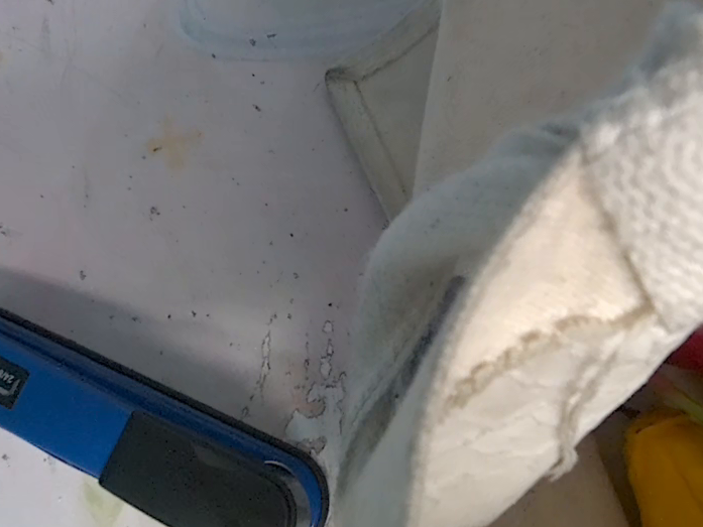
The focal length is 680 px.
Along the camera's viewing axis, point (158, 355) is 10.9 inches out.
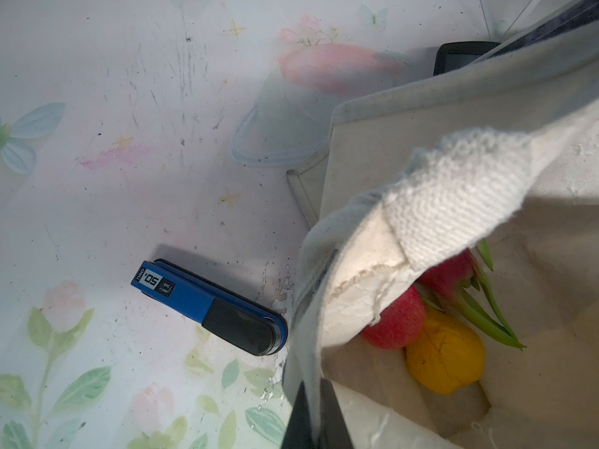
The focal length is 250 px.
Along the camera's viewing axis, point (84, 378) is 9.6 inches out.
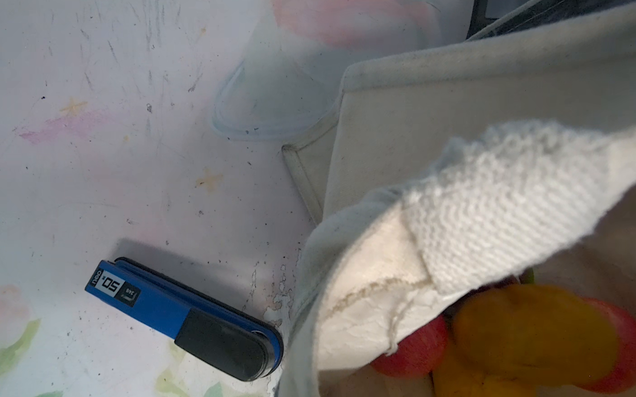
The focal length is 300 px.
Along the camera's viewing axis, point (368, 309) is 3.5 inches out.
